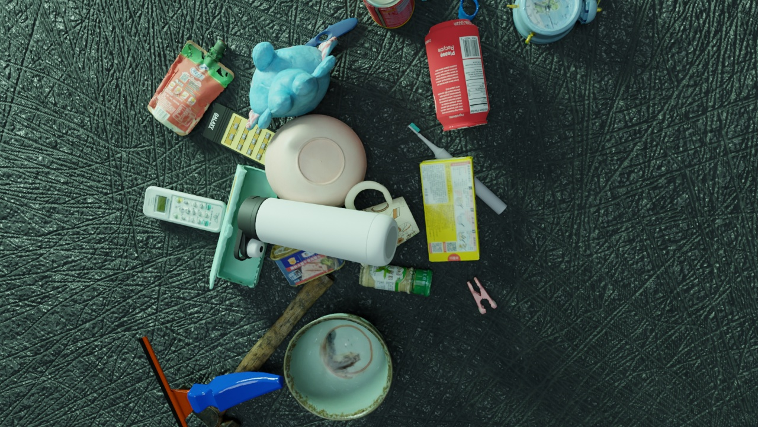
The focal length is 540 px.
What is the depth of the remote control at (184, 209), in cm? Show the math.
Opposite edges: (144, 199), (223, 217)
Real span across the view ≈ 12.8 cm
Span in pixels = sqrt((223 - 144)^2 + (217 - 199)^2) = 81 px
Depth = focal length * real span / span in pixels = 540 * 12.8 / 81 = 85.3 cm
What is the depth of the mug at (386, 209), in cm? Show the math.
Opposite edges: (352, 186), (418, 233)
Real span across the view ≈ 11.7 cm
Span in pixels = sqrt((418 - 352)^2 + (233 - 186)^2) = 81 px
Depth = focal length * real span / span in pixels = 540 * 11.7 / 81 = 78.0 cm
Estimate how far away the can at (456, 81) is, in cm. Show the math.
Opposite edges: (449, 20), (466, 128)
Real span across the view ≈ 15.3 cm
Span in pixels = sqrt((466 - 449)^2 + (128 - 20)^2) = 109 px
Depth = focal length * real span / span in pixels = 540 * 15.3 / 109 = 75.8 cm
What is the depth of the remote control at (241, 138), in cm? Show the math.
Opposite edges: (207, 118), (267, 147)
Real span across the view ≈ 10.2 cm
Span in pixels = sqrt((267 - 207)^2 + (147 - 118)^2) = 67 px
Depth = focal length * real span / span in pixels = 540 * 10.2 / 67 = 82.2 cm
